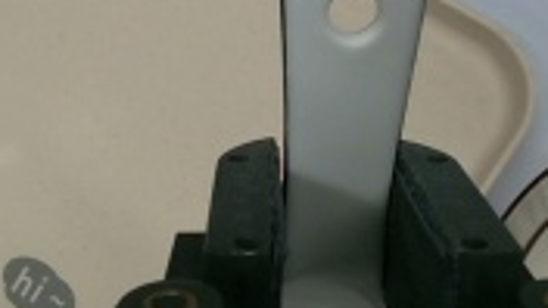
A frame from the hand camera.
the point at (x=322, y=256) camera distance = 3.8 in
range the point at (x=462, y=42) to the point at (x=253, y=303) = 8.5 in
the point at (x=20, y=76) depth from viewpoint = 10.9 in
